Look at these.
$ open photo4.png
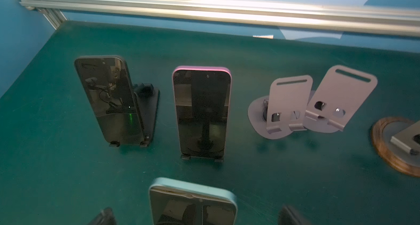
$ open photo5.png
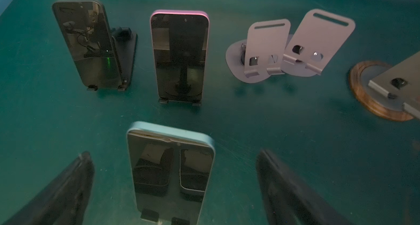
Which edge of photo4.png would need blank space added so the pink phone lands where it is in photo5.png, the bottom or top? bottom
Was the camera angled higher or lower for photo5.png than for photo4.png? lower
